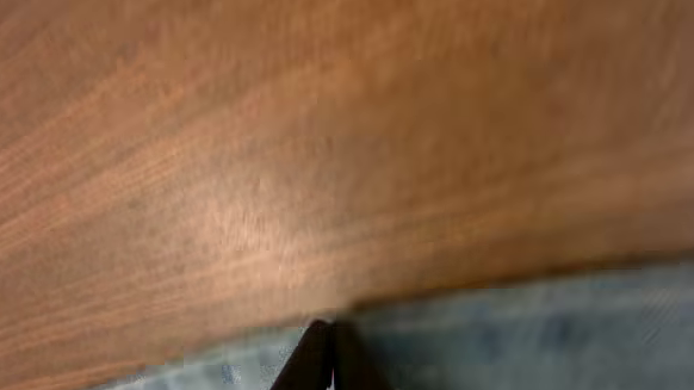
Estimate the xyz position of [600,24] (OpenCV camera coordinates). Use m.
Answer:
(0.049, -0.033, 0.076)

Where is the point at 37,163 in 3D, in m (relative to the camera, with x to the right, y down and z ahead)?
(-0.116, -0.012, 0.140)

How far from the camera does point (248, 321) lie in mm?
112

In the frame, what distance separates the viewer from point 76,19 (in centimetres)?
12.6

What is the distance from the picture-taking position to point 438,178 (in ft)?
0.293

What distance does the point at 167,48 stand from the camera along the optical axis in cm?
11.3

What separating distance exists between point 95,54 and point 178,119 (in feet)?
0.136

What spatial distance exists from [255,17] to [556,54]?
7.3cm

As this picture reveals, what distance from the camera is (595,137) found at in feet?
0.256

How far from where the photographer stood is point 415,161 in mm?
91

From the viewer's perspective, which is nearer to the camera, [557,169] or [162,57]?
[557,169]

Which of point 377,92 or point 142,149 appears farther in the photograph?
point 142,149

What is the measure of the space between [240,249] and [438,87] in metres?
0.069

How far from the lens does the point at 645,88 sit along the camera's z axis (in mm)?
74

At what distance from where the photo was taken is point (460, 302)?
0.089m

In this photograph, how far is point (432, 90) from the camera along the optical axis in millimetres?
88

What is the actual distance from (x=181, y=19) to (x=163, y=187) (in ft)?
0.165

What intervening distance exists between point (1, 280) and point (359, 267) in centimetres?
16.0

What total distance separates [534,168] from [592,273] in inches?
0.95

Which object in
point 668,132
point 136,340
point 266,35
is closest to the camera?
point 668,132

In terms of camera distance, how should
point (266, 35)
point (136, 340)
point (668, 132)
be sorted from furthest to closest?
1. point (136, 340)
2. point (266, 35)
3. point (668, 132)

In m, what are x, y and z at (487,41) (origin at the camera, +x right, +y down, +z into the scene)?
(0.030, -0.033, 0.083)
